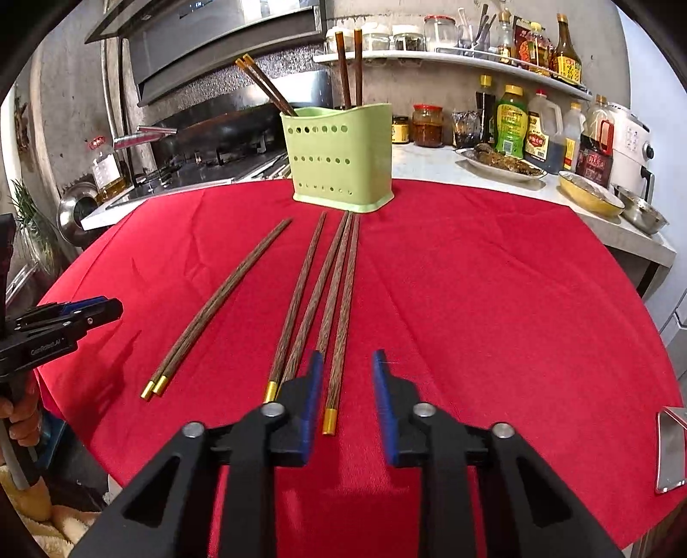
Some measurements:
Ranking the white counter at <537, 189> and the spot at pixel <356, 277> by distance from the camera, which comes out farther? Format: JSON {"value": "white counter at <537, 189>"}
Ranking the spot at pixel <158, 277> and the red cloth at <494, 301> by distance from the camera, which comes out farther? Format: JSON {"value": "spot at pixel <158, 277>"}
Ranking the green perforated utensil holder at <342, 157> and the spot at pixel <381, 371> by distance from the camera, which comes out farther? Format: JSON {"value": "green perforated utensil holder at <342, 157>"}
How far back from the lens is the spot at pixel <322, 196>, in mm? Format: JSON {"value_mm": 346}
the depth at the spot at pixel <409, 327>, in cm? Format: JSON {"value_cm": 18.5}
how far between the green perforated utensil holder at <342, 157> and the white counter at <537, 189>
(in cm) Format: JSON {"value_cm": 42.5}
